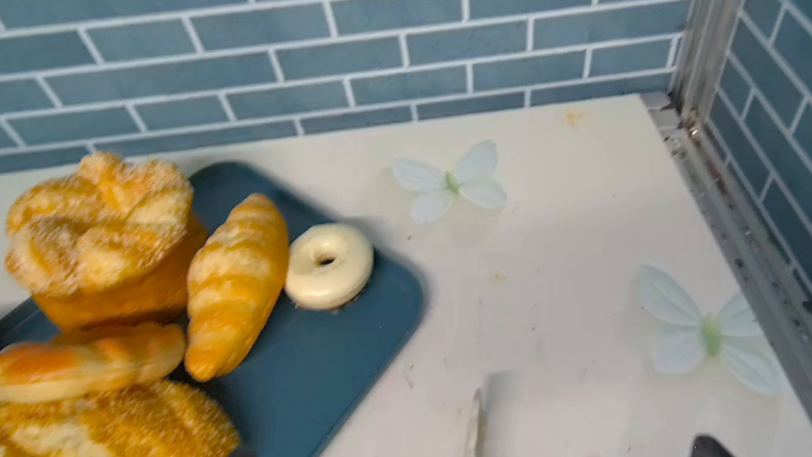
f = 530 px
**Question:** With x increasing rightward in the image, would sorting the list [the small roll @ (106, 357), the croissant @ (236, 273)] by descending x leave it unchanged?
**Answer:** no

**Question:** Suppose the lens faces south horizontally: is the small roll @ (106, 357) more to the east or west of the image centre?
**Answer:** east

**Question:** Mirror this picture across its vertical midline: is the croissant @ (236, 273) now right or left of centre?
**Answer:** right

